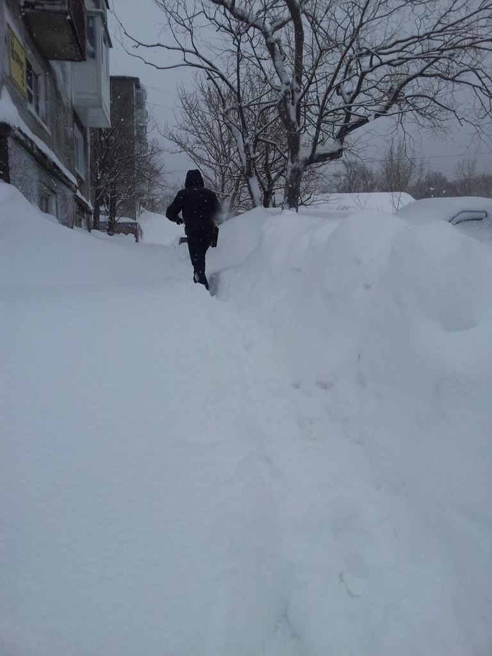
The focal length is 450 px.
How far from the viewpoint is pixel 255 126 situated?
9875 mm

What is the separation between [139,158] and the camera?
2297cm

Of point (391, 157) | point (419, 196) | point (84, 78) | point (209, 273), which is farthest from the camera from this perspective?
point (419, 196)

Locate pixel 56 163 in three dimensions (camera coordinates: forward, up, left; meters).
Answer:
(10.56, 3.84, 4.44)

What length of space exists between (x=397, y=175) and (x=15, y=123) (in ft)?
92.3

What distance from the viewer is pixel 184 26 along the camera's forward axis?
9328 mm

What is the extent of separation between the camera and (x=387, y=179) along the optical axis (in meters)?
31.6

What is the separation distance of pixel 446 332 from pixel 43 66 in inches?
462

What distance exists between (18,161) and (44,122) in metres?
3.61

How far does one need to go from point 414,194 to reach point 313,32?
34.7 m

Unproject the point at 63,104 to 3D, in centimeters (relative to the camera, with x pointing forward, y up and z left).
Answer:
(1279, 632, 518)

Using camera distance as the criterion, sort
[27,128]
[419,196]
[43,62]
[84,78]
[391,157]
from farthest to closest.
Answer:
1. [419,196]
2. [391,157]
3. [84,78]
4. [43,62]
5. [27,128]

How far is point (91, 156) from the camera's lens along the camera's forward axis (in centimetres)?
2144

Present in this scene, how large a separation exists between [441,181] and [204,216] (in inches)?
1928

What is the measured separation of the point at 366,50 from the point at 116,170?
53.8ft

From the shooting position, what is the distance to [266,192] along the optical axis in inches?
508

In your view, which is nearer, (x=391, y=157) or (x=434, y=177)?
(x=391, y=157)

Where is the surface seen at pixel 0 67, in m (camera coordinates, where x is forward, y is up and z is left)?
(7.55, 4.35, 4.11)

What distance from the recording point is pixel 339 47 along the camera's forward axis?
8.23 meters

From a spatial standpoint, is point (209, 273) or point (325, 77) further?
point (325, 77)

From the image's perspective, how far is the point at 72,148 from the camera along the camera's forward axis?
14.2 m

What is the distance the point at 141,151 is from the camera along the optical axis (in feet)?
78.0

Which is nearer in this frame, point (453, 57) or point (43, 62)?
point (453, 57)
